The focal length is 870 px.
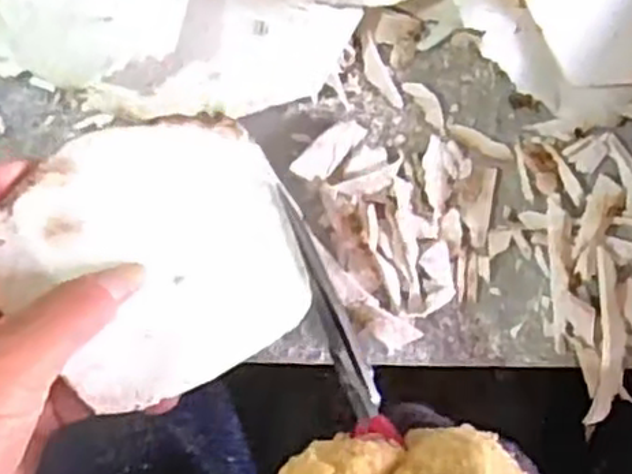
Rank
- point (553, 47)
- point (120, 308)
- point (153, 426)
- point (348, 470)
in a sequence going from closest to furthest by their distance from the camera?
point (348, 470) < point (120, 308) < point (553, 47) < point (153, 426)

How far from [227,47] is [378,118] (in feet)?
0.229

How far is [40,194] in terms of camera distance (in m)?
0.333

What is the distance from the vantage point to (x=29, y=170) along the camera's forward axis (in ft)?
1.109

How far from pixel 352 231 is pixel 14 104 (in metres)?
0.157

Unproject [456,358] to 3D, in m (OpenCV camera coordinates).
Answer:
(0.060, 0.052, 0.363)

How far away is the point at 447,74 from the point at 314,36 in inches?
2.36

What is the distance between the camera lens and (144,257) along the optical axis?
324 millimetres

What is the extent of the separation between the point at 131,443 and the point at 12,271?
11.8cm

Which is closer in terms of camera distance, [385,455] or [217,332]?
[385,455]

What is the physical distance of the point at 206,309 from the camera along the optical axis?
1.037 ft

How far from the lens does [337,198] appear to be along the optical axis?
0.366 meters

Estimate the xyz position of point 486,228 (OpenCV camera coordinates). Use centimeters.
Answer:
(7.3, -0.4, 36.7)

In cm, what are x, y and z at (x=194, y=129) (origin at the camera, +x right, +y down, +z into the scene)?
(-4.6, -4.1, 34.5)

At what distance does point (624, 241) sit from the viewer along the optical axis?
361 millimetres

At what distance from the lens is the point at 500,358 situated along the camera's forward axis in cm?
36.3

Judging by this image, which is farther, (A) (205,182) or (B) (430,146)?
(B) (430,146)

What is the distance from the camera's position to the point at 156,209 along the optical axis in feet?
1.091

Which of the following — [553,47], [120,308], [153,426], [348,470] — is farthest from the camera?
[153,426]

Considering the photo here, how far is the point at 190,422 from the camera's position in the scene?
1.403 ft

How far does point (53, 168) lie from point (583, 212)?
8.38 inches

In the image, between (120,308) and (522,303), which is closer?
(120,308)

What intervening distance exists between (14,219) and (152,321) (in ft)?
0.212
